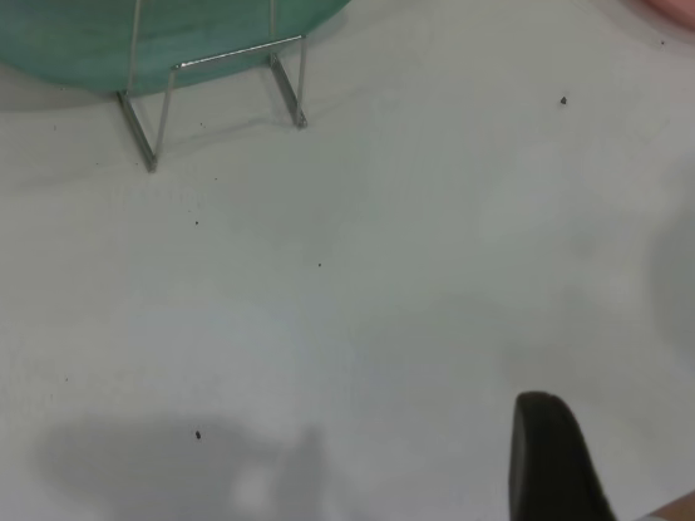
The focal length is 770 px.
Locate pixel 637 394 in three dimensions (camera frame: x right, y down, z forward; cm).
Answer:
(14.3, 6.6, 37.6)

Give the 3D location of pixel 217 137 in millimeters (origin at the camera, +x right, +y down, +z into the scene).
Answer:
(-63, -59, 376)

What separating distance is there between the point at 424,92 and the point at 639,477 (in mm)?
219

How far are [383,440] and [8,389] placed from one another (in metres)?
0.164

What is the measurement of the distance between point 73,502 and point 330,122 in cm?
21.0

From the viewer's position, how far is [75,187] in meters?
0.360

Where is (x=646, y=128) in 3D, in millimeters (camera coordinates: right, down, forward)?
(161, -71, 412)

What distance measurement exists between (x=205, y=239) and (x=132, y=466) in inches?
4.16

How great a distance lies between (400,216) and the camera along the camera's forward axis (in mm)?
379

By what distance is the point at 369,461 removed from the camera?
348 millimetres

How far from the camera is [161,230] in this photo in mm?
361

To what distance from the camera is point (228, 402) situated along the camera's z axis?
34.7 centimetres

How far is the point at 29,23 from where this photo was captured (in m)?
0.287

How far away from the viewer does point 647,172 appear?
1.333 ft

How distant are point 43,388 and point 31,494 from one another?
4.4cm

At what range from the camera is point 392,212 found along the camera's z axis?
1.244 feet

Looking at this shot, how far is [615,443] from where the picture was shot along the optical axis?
36.7cm

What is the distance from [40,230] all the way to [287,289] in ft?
0.370
